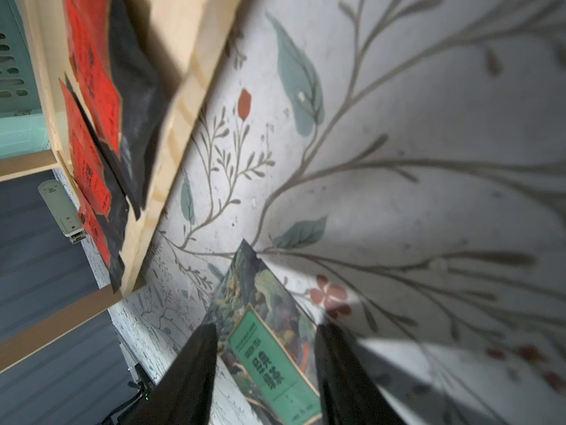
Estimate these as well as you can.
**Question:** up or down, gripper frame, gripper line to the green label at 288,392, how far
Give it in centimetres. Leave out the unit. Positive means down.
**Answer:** +3.7

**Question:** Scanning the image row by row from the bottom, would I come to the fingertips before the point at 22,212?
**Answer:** yes

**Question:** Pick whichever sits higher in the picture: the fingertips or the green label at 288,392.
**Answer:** the fingertips

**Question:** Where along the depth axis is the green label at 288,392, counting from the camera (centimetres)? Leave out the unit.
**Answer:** 11.4

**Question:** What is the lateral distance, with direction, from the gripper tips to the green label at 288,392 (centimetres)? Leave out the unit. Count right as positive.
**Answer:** +0.8

